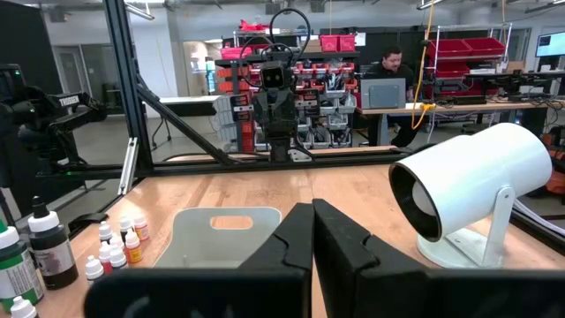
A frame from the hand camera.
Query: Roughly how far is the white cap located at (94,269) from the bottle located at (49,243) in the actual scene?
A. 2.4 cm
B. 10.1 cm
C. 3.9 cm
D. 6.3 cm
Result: D
